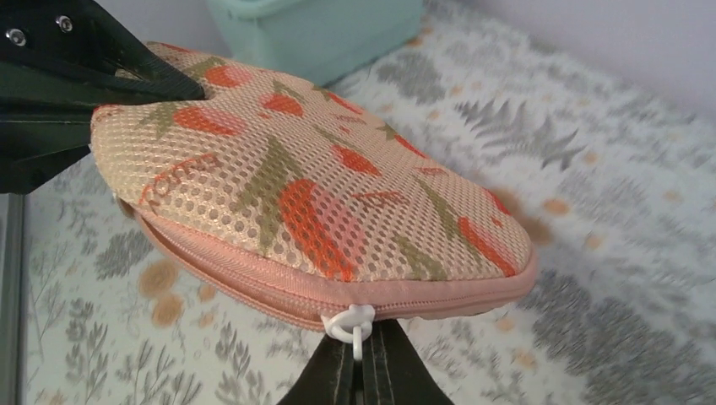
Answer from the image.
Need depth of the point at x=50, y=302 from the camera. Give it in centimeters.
35.0 centimeters
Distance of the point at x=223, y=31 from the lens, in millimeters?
514 millimeters
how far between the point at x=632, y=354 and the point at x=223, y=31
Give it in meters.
0.590 meters
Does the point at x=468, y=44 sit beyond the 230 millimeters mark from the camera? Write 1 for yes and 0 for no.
1
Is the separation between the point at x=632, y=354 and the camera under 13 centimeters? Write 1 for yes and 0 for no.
0
